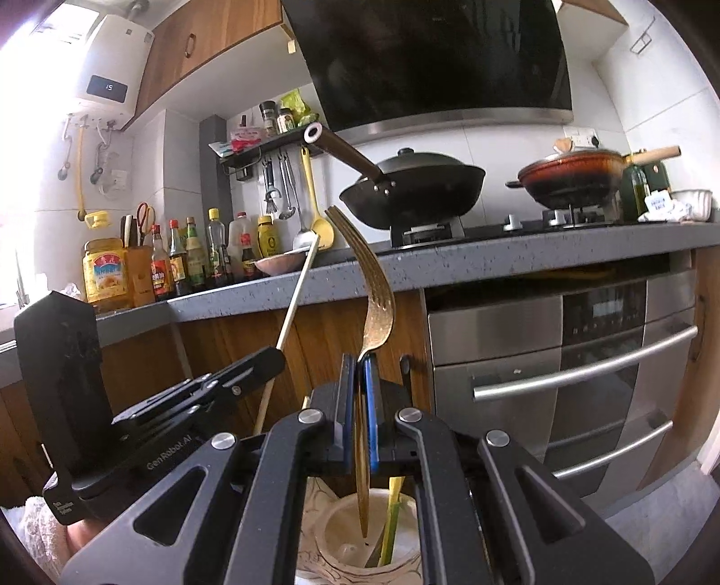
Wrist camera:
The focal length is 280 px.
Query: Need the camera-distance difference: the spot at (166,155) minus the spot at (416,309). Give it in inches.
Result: by 15.3 in
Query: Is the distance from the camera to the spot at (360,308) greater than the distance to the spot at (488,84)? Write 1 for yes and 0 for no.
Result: 0
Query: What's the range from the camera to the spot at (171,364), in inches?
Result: Looks like 17.8 in.
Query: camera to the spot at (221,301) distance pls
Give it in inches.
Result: 15.8 in, roughly.
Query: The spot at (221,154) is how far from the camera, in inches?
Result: It's roughly 33.3 in from the lens.
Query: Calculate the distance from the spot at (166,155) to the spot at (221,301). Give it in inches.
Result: 31.6 in or so.
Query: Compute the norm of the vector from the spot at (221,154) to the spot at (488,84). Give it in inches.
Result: It comes to 38.0 in.
